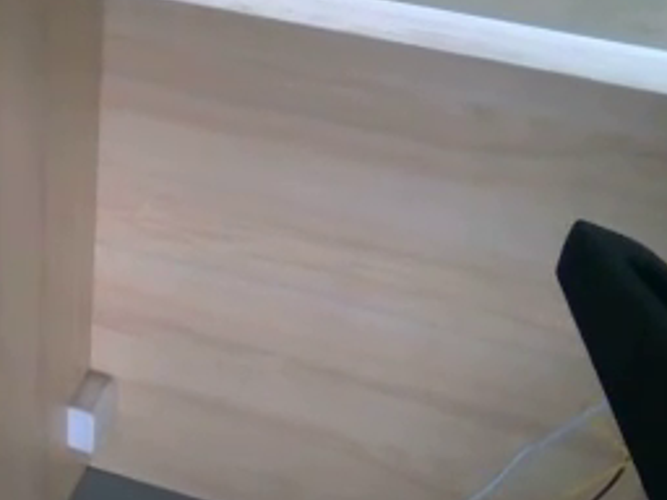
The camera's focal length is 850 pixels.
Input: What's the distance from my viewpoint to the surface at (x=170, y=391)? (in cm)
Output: 110.5 cm
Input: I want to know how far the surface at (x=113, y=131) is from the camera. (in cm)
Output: 91.9 cm
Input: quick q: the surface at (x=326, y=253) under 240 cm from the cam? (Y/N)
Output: Y
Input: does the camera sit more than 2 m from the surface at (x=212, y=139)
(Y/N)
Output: N
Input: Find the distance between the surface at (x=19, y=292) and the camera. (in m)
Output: 0.801 m
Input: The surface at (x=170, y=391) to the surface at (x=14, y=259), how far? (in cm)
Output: 38.7 cm
